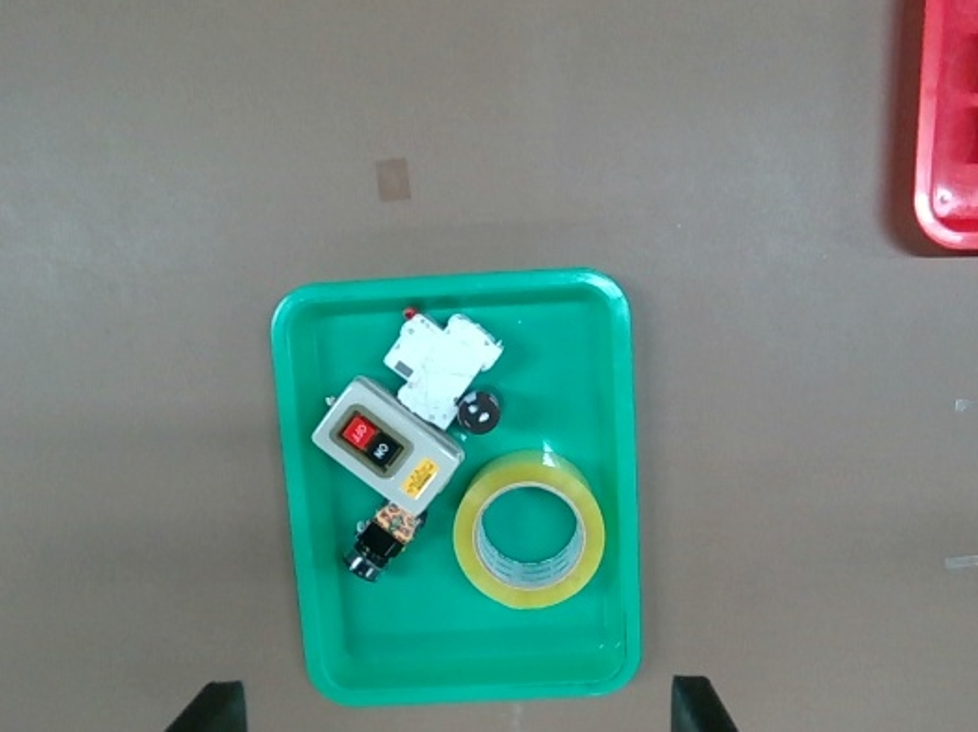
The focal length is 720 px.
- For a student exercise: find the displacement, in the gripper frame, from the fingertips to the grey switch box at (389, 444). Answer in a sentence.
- The move is 7.4 centimetres left, 1.4 centimetres up and 35.1 centimetres forward.
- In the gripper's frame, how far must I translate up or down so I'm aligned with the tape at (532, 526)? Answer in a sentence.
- The gripper's vertical error to the tape at (532, 526), expressed in its own frame, is 5.8 centimetres down.
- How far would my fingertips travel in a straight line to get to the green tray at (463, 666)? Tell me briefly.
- Around 44.3 centimetres, I'd say.
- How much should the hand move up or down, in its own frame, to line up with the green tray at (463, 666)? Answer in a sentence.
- The TCP, moving up or down in the gripper's frame to center on the green tray at (463, 666), needs to go 17.4 centimetres down.
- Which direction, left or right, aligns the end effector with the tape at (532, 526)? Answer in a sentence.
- It's right for the tape at (532, 526).
